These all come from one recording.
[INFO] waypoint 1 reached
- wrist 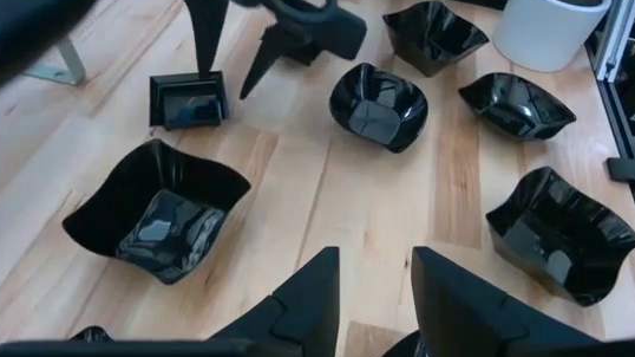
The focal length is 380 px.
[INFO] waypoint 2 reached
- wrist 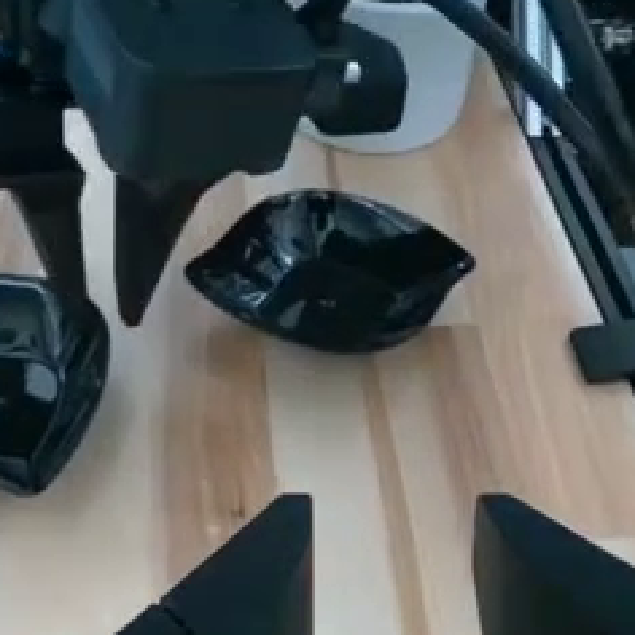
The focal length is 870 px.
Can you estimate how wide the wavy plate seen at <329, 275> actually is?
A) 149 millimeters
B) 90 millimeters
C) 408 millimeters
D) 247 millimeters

B) 90 millimeters

